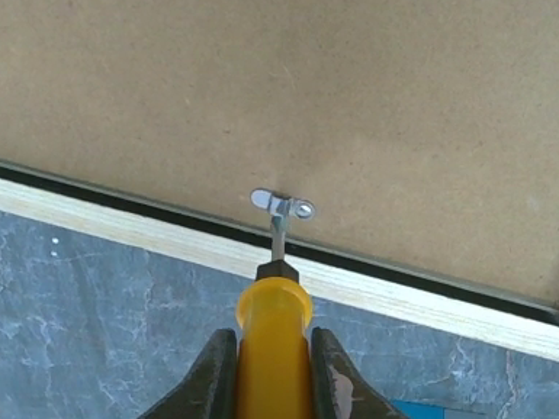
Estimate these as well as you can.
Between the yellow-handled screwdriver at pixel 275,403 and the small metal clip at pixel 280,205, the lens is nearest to the yellow-handled screwdriver.
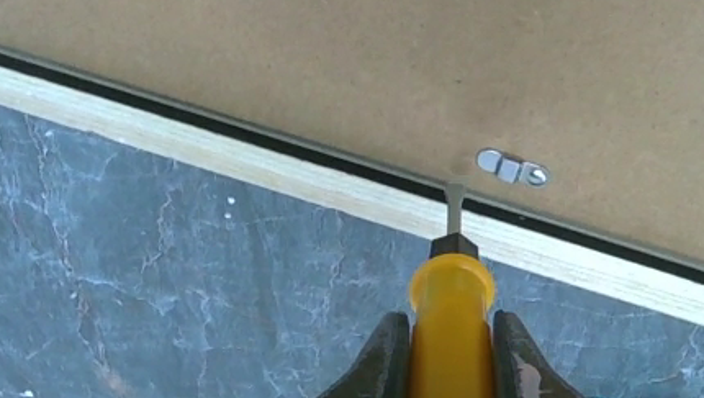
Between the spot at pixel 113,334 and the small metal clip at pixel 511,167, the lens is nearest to the small metal clip at pixel 511,167.
